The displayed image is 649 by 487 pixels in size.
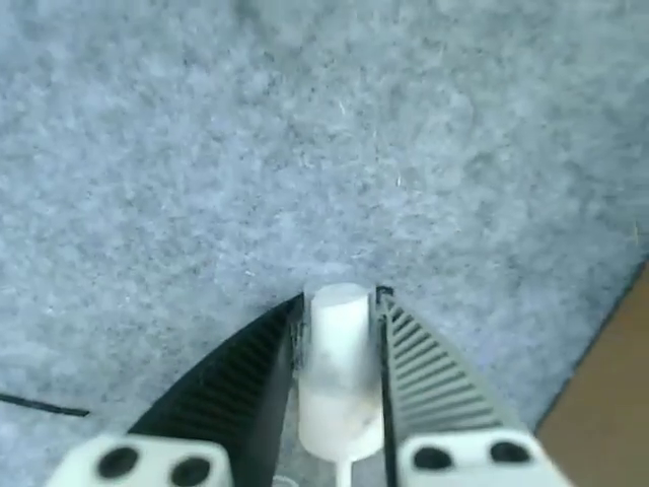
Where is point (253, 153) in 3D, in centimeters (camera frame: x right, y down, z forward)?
(-1.7, -2.1, 10.9)

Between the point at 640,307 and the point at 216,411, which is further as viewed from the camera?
the point at 640,307

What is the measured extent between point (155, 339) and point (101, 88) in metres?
0.065

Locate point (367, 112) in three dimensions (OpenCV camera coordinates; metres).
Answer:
(0.010, -0.030, 0.106)

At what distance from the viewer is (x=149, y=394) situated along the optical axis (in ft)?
0.430

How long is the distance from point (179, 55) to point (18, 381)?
0.103m

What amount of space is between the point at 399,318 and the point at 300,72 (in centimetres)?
6.3

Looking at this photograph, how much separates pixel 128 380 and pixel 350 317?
6.7 centimetres

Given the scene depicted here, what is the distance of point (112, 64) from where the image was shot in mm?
104

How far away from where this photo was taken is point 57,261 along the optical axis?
119 mm

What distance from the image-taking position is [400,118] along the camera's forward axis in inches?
4.17

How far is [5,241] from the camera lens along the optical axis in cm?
11.8

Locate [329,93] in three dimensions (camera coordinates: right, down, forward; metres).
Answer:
(0.001, -0.034, 0.105)

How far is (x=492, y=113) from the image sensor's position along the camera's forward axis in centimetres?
10.5

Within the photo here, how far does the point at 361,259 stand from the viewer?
0.117 m

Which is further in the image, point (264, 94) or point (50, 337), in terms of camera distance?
point (50, 337)

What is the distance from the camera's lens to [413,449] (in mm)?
77

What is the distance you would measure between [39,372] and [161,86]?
0.290ft

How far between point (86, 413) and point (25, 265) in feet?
0.146

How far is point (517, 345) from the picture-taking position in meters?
0.124

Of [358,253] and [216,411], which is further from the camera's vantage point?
[358,253]
